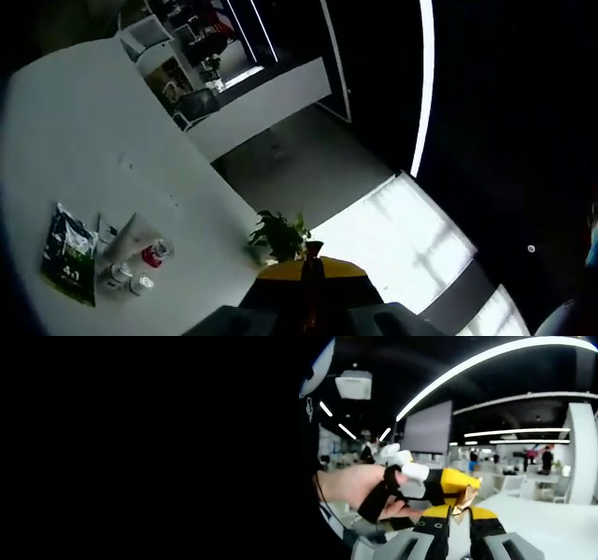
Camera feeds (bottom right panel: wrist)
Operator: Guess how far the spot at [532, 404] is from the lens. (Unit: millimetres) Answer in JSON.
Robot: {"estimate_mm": 2352}
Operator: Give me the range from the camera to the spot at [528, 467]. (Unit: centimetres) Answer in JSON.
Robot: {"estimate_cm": 277.3}
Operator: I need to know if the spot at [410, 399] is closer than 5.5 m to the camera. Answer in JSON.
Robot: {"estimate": true}
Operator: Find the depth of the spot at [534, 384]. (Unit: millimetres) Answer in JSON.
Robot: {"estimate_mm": 1699}
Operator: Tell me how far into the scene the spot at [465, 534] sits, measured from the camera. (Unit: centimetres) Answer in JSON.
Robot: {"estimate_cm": 45.9}
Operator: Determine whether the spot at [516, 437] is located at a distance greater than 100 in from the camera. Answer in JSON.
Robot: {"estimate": true}
